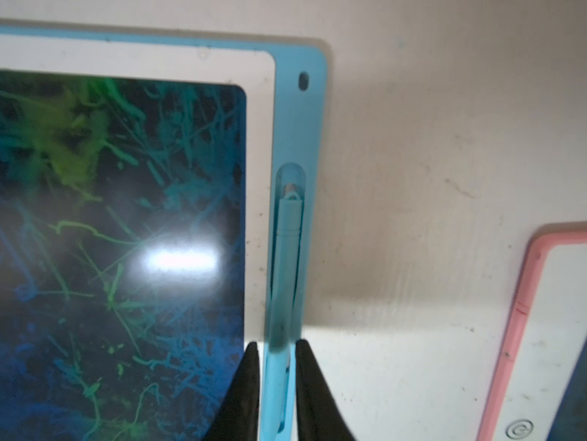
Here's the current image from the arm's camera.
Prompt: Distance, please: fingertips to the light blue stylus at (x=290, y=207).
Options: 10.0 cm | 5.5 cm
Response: 5.5 cm

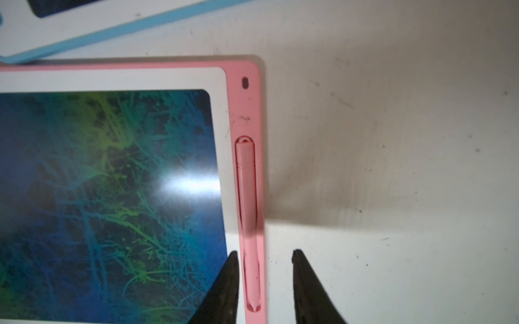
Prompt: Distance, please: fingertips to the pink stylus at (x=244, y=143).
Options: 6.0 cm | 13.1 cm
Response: 6.0 cm

